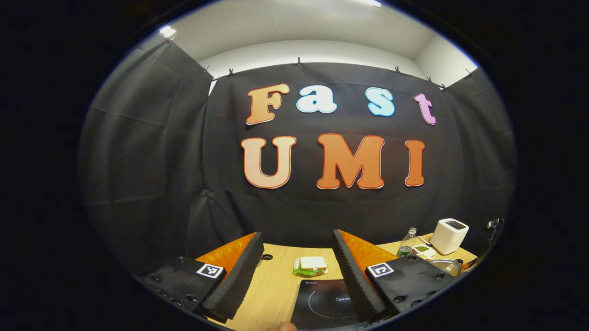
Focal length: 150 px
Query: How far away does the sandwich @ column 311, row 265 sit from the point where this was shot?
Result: 45.2 cm
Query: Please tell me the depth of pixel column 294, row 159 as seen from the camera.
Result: 76.0 cm
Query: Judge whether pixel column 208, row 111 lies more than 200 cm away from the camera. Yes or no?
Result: no
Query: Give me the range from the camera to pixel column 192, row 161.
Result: 69.4 cm
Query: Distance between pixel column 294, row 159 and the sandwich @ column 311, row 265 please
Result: 57.8 cm
